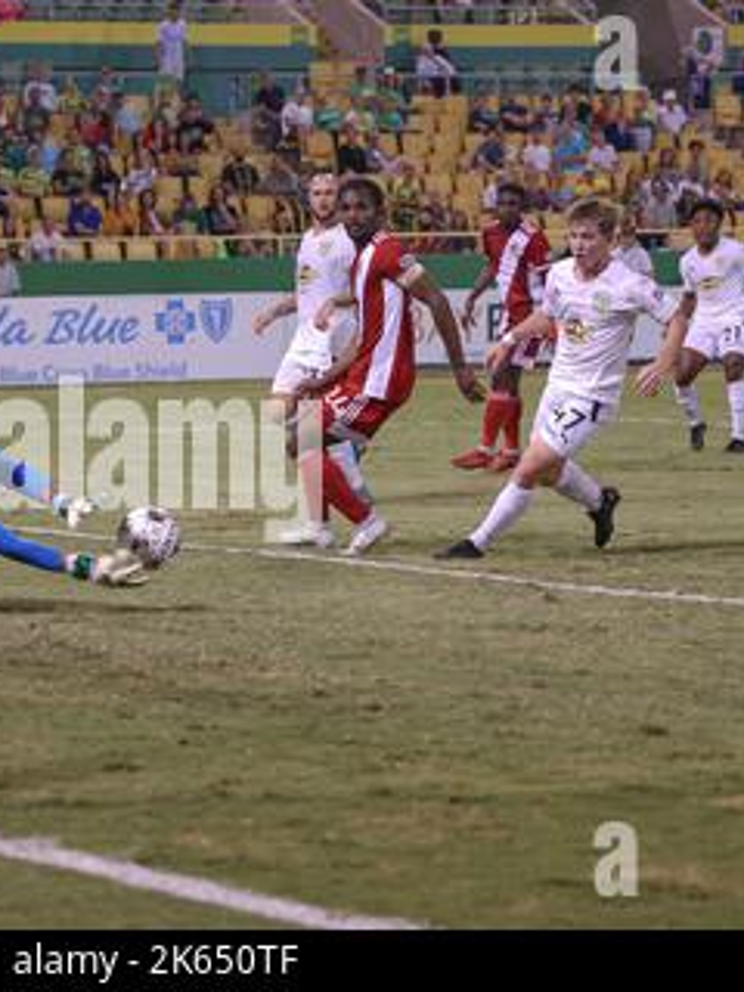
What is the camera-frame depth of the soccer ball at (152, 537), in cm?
1246.1
